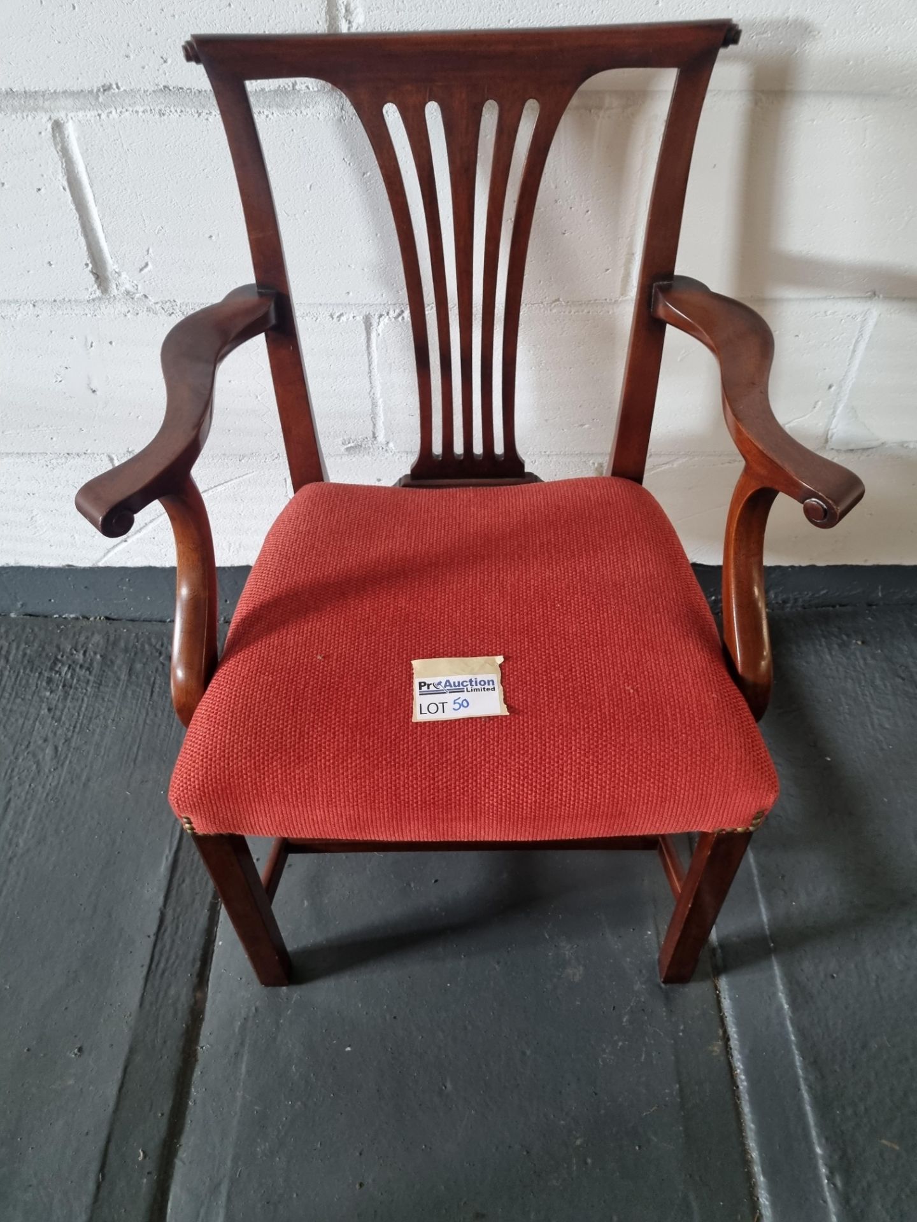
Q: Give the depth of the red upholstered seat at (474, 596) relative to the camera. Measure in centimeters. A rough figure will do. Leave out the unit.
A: 107
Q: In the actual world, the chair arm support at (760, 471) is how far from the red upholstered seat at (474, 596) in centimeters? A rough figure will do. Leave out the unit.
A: 30
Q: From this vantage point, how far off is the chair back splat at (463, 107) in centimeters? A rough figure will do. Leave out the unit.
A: 106
